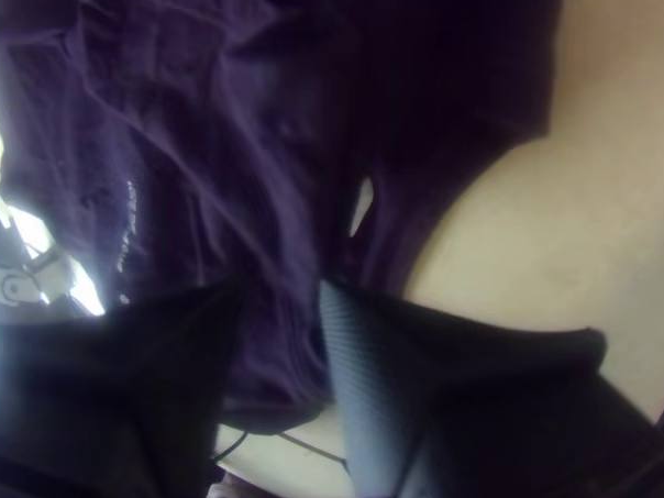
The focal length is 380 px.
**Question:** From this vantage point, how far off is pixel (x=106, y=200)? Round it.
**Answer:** 0.26 metres or so.

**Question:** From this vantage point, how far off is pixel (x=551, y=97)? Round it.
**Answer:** 0.10 metres or so.

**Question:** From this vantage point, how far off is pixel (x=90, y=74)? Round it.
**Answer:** 0.15 metres or so.

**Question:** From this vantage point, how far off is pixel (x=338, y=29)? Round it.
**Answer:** 0.11 metres or so.

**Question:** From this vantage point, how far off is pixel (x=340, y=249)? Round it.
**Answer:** 0.16 metres or so.

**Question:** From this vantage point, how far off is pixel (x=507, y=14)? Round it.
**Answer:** 0.10 metres or so.

